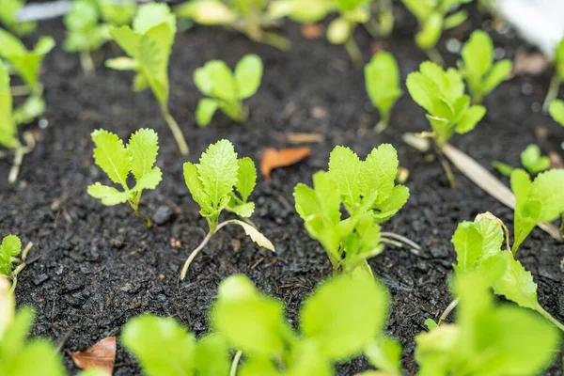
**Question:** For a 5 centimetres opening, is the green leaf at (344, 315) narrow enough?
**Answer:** yep

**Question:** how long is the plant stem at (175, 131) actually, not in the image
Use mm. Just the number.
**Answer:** 24

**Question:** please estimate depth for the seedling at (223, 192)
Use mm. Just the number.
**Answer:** 287

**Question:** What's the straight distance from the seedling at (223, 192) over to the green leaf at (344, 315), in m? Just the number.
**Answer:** 0.081

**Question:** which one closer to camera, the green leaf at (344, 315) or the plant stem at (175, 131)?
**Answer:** green leaf

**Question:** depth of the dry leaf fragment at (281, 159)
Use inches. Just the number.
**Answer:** 13.9

